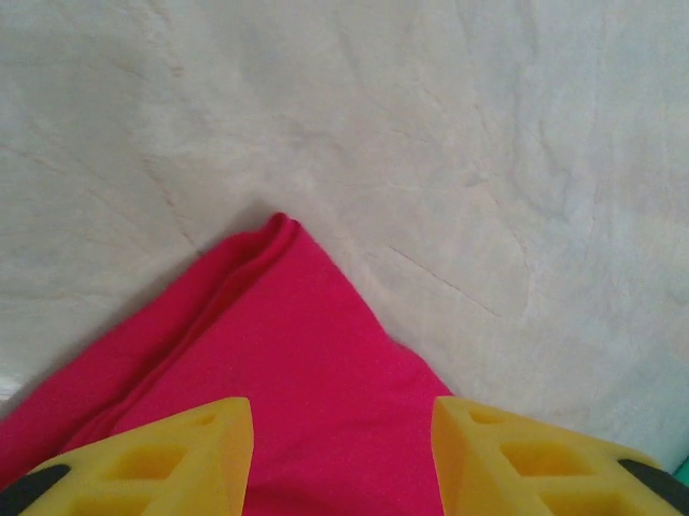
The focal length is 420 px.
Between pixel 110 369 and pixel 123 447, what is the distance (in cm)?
8.2

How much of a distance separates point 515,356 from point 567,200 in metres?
0.10

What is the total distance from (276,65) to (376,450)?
181 mm

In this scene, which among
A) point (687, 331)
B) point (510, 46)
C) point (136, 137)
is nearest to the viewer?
point (136, 137)

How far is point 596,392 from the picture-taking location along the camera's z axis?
34.6 centimetres

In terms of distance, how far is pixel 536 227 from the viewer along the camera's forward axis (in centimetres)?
23.2

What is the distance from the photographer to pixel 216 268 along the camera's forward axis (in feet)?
0.48

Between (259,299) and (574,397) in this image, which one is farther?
(574,397)

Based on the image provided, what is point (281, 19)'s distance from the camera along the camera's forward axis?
0.13m

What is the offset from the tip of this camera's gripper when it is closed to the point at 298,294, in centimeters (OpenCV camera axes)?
(-1.6, -2.2, 6.6)

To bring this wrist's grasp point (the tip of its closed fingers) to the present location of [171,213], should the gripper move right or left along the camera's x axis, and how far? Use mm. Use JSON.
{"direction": "left", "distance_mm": 55}

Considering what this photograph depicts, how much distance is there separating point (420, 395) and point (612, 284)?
178mm

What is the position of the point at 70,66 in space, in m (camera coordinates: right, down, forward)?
(-0.072, -0.052, 0.112)

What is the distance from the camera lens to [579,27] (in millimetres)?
197

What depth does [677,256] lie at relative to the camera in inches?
13.11

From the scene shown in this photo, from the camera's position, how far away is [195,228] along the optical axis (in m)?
0.14

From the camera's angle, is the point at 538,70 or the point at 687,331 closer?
the point at 538,70

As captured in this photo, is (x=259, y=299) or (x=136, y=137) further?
(x=259, y=299)

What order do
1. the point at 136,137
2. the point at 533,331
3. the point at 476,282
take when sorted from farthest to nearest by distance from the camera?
the point at 533,331 → the point at 476,282 → the point at 136,137

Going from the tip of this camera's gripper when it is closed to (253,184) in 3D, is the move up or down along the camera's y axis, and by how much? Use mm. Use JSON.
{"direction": "up", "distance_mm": 61}

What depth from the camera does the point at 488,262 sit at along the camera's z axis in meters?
0.22

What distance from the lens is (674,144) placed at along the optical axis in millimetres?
273

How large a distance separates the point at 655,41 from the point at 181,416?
0.29 m

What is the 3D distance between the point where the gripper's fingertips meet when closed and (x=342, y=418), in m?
0.11

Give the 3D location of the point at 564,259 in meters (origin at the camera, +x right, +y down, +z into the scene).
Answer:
(0.138, 0.000, 0.257)

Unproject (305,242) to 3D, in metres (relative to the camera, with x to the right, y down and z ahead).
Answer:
(-0.012, -0.006, 0.152)

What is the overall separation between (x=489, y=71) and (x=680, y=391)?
1.525 feet
